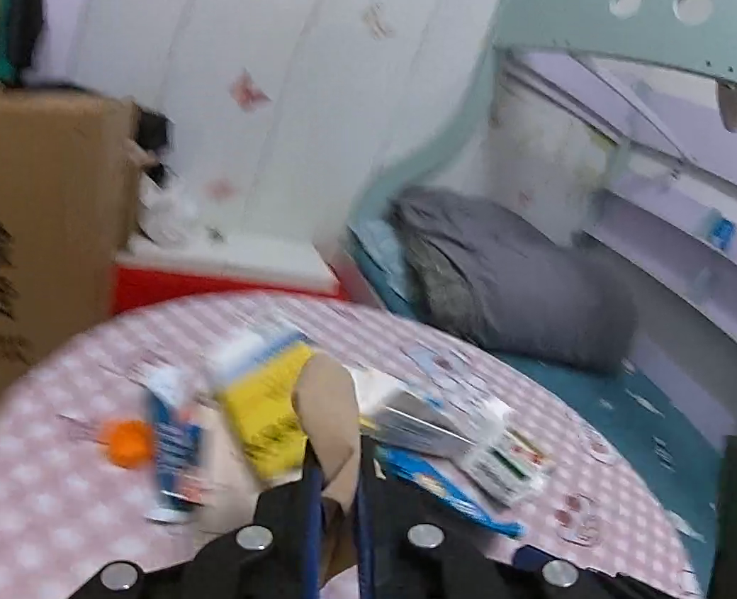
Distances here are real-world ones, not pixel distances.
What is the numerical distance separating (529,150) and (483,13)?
2.002ft

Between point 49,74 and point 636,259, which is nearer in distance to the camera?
point 49,74

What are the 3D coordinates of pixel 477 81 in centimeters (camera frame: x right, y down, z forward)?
(42.3, -82.7, 147.3)

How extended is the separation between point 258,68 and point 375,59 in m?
0.398

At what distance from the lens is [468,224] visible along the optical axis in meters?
1.387

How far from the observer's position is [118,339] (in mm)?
296

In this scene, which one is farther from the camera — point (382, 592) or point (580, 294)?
point (580, 294)

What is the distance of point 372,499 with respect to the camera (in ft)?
0.282

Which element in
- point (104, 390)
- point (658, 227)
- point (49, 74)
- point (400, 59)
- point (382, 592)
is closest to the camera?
point (382, 592)

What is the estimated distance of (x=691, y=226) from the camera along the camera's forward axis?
142.9cm

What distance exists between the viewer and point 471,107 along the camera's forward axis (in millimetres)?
1517

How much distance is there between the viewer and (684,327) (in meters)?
1.427

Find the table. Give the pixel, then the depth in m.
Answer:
[47,549], 0.137 m

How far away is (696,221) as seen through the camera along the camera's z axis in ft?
4.604

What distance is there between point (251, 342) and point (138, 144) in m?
1.121

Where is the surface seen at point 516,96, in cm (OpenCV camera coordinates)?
(60.4, -82.4, 156.0)

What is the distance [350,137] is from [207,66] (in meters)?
0.553

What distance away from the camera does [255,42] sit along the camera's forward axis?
120.7 centimetres
